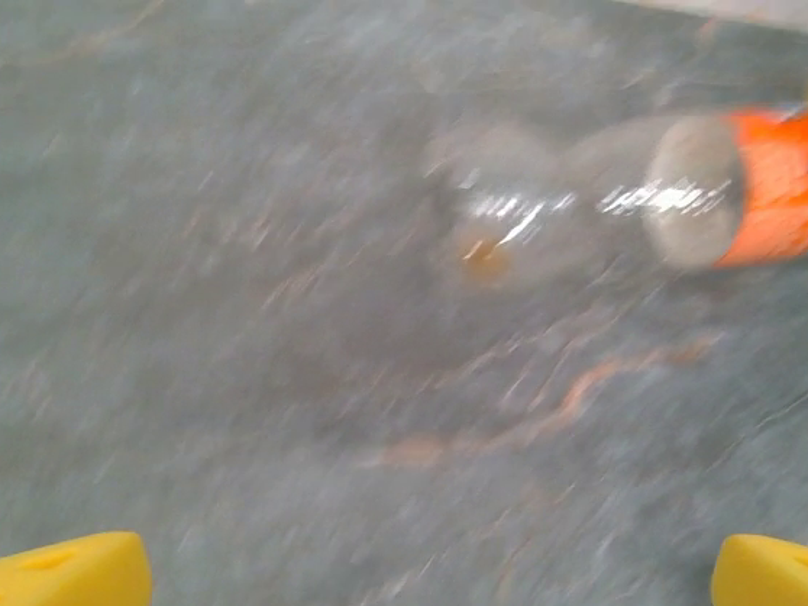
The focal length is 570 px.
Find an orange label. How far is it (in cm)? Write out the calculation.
Position in the image: (795, 155)
Opposite edges: (783, 258), (793, 115)
Apparent size = √((793 − 783)² + (258 − 115)²) = 143 px
Physical size ≈ 6.1 cm
Distance from the camera = focal length × physical size ÷ apparent size = 570 × 6.1 ÷ 143 = 24.3 cm
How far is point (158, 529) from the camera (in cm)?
21.2
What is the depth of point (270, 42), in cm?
31.4
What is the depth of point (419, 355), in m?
0.253
